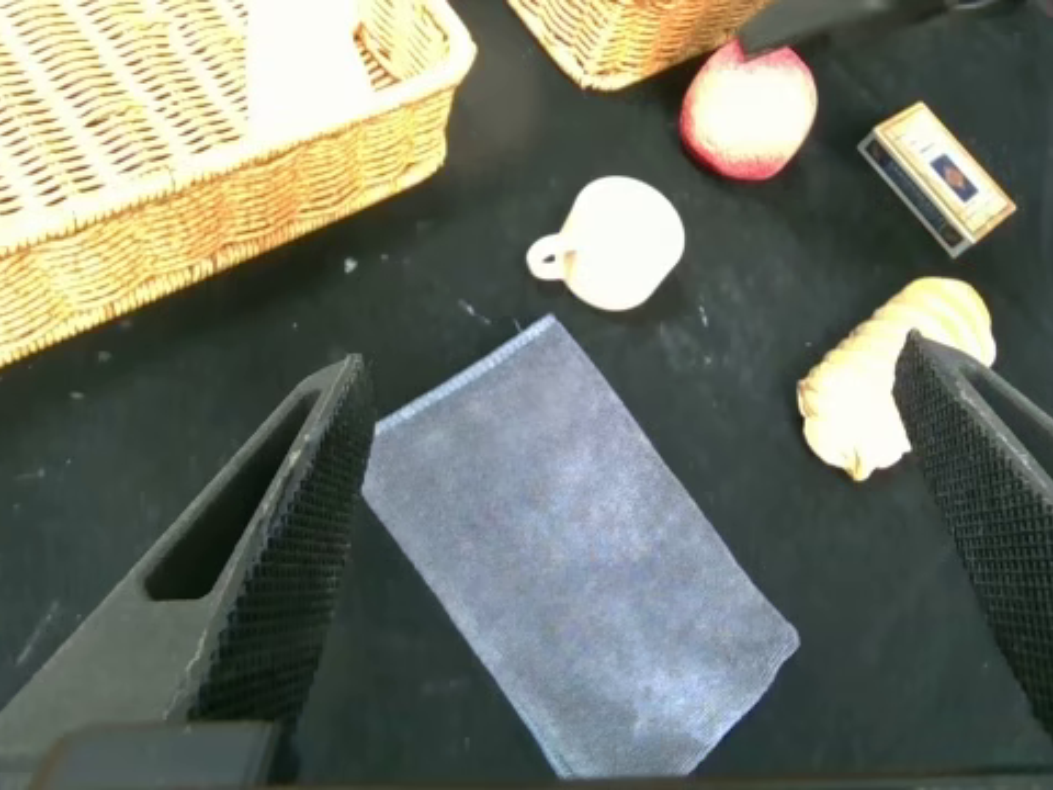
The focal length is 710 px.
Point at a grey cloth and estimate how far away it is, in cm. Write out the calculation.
Pixel: (630, 639)
Edge pixels: (439, 389), (710, 747)
Apparent size = sqrt((710 - 439)^2 + (747 - 389)^2) = 449 px
Real size: about 17.8 cm
Depth = focal length * real size / apparent size = 710 * 17.8 / 449 = 28.1 cm
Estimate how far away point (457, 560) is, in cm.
27.2
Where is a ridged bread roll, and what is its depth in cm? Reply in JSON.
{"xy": [856, 435], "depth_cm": 34.1}
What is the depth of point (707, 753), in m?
0.278
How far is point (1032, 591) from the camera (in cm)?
8.9
